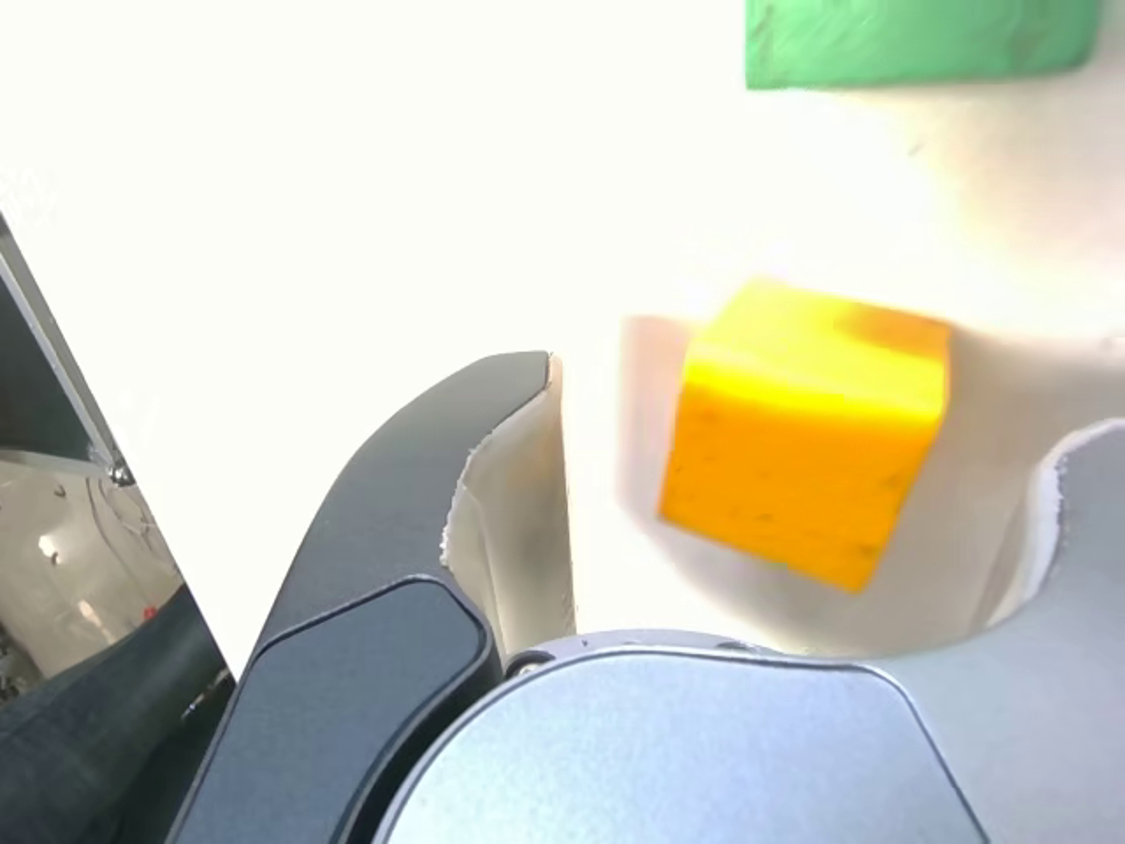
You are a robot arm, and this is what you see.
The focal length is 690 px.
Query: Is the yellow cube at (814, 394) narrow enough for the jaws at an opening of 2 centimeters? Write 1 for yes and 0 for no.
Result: 0
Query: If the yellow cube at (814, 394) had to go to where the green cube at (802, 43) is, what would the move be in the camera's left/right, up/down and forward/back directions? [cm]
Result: Left: 0.6 centimeters / up: 4.6 centimeters / back: 1.2 centimeters
